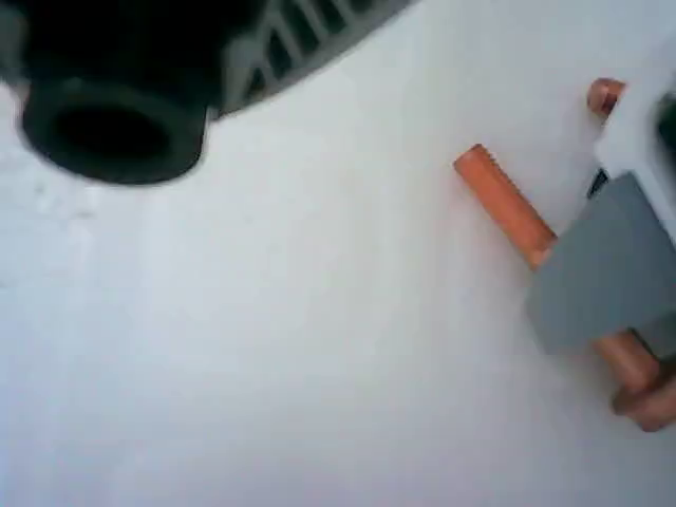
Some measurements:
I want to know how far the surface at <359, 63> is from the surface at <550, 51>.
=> 8.8 cm
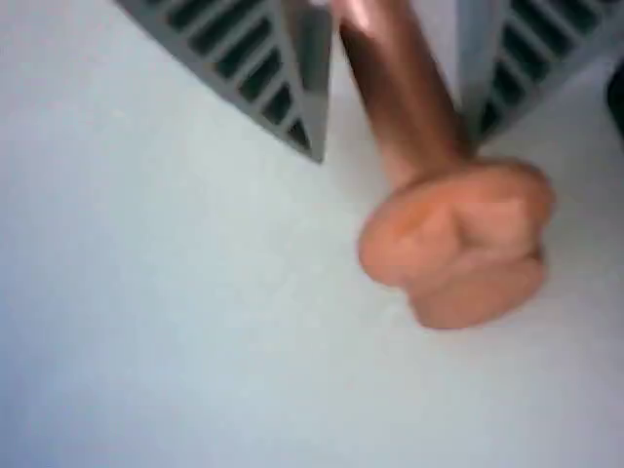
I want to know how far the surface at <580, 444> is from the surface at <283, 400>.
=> 11.0 cm
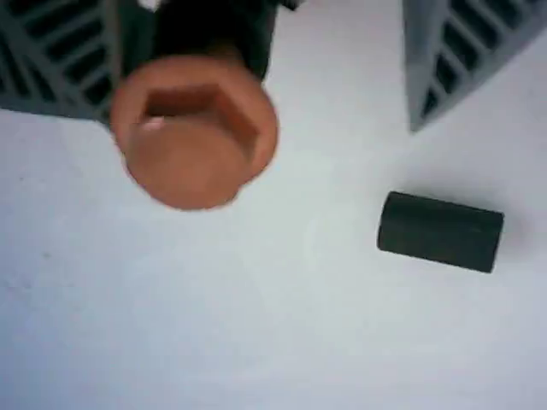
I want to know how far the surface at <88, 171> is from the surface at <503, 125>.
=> 31.6 cm
